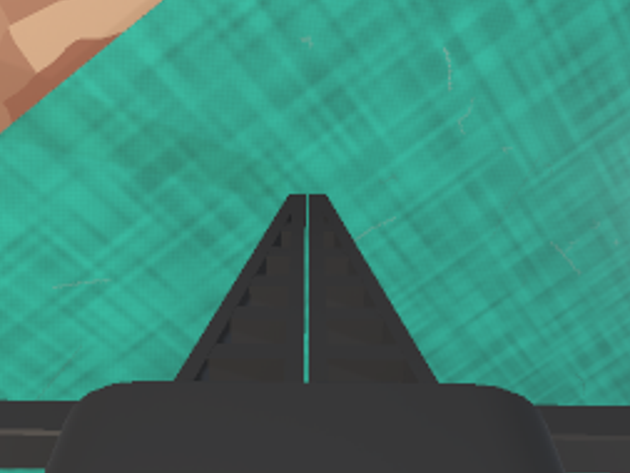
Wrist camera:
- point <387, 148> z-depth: 14.9 centimetres
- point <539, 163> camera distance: 16.0 centimetres
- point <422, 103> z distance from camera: 14.4 centimetres
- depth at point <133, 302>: 15.8 centimetres
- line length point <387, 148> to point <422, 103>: 1.4 centimetres
